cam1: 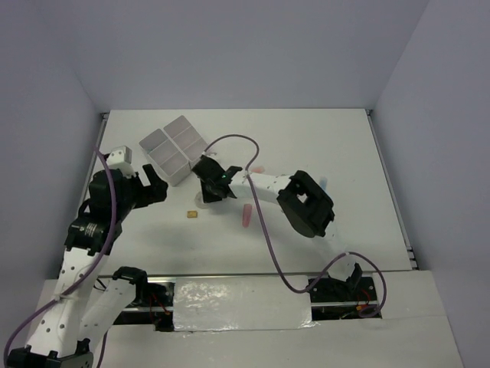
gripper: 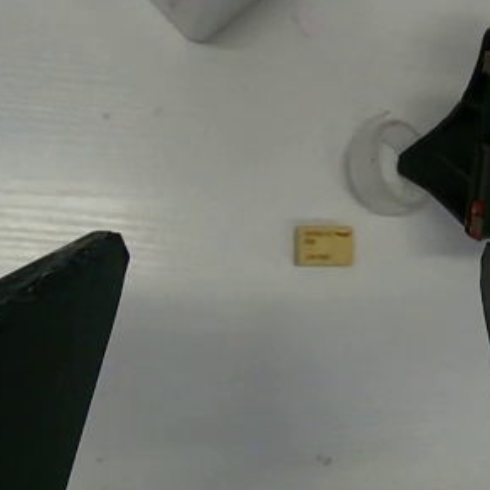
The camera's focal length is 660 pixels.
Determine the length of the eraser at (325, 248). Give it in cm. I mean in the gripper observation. 3.5 centimetres
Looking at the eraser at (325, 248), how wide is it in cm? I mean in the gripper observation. 2.3 centimetres
